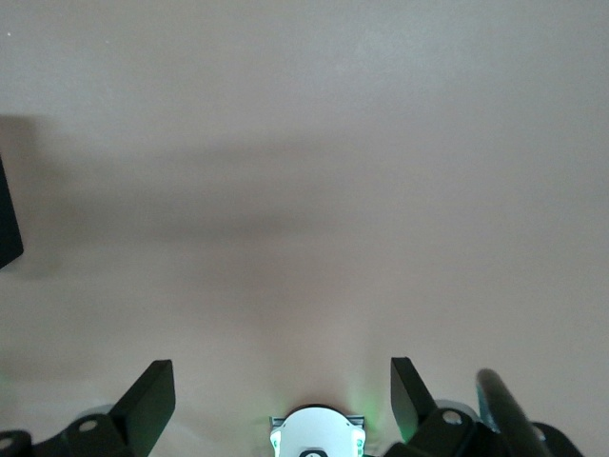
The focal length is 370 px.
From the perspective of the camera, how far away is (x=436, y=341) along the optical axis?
65.6 cm

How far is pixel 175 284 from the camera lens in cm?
64.5

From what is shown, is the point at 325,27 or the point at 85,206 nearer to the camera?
the point at 325,27

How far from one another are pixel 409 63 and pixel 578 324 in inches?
20.64

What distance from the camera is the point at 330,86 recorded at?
51.9 centimetres

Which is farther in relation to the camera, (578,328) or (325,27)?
(578,328)

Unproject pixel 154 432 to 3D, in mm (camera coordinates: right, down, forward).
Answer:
(-54, 71, 129)

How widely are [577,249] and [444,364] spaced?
29.3cm

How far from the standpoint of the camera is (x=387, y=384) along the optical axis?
695 mm

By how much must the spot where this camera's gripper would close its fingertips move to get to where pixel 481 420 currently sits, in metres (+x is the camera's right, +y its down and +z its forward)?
(0.075, 0.011, -0.029)

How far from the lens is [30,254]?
2.096ft

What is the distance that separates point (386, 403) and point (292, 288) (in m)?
0.307

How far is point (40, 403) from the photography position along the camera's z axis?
762 millimetres

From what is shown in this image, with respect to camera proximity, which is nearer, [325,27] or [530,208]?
[325,27]

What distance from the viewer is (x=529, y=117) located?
51.9 centimetres

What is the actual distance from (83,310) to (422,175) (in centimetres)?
64.3

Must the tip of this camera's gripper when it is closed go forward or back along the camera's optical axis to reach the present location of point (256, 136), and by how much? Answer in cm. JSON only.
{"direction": "forward", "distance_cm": 38.5}

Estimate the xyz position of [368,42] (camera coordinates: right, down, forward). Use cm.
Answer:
(8.4, -25.5, 49.7)

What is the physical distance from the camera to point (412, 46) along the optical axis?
49.6 centimetres

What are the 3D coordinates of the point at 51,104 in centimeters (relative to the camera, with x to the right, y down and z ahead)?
(-38.4, -18.9, 54.8)

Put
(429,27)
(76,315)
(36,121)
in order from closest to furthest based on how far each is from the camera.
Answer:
(429,27), (36,121), (76,315)

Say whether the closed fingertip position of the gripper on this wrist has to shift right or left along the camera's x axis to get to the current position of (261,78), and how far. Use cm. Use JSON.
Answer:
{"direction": "left", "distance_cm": 5.4}

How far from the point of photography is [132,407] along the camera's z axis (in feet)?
0.374

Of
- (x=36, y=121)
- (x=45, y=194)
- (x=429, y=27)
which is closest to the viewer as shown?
(x=429, y=27)

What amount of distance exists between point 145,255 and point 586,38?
2.380ft

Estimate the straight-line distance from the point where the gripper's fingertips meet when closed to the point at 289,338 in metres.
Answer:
0.526

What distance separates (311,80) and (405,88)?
0.133 metres
